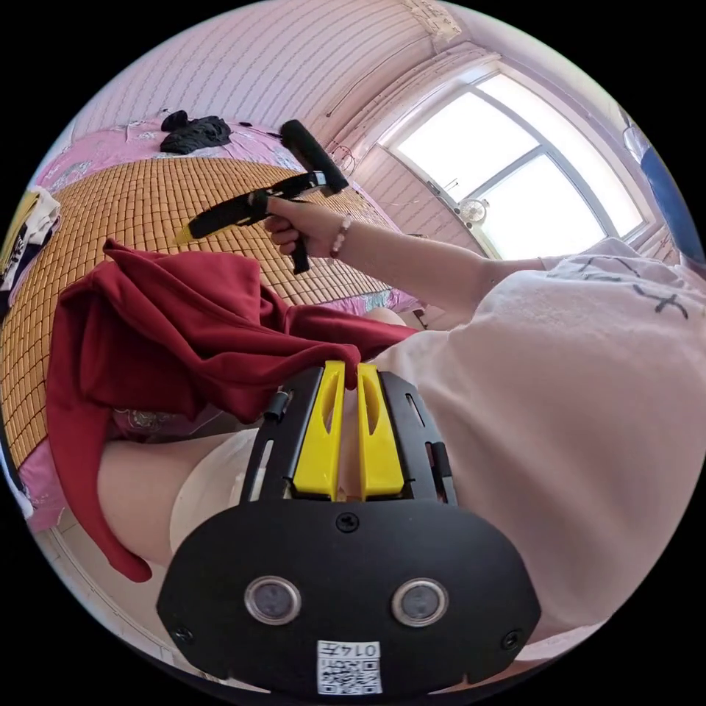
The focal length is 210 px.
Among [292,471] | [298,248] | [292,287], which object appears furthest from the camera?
[292,287]

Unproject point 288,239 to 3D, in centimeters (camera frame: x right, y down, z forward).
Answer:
(-9.1, -16.2, 24.1)

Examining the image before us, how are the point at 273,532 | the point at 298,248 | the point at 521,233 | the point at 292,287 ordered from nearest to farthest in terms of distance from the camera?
the point at 273,532
the point at 298,248
the point at 292,287
the point at 521,233

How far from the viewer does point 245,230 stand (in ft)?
1.365

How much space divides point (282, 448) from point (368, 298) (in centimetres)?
59.8

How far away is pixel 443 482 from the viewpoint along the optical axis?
0.202 ft

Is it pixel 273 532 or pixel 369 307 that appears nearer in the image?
pixel 273 532

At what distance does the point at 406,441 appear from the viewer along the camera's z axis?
0.075m

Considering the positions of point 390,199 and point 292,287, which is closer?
point 292,287

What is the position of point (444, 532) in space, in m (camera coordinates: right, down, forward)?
(0.024, 0.047, 0.042)

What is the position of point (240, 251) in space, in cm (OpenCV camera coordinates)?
(-25.8, -24.2, 38.3)

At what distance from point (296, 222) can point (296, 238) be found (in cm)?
2.3

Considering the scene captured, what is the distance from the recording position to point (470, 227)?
53.33 inches

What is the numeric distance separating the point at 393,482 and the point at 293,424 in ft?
0.146

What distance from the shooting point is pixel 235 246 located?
38.0 cm

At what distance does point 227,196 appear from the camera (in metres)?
0.421

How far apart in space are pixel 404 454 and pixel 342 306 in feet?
1.615

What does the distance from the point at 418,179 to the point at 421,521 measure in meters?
2.179

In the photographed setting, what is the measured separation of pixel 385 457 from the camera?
70 millimetres

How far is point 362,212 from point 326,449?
1.215 m

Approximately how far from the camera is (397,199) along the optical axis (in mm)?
1552

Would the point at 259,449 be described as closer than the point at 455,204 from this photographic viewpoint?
Yes

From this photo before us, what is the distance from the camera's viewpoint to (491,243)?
1414 millimetres
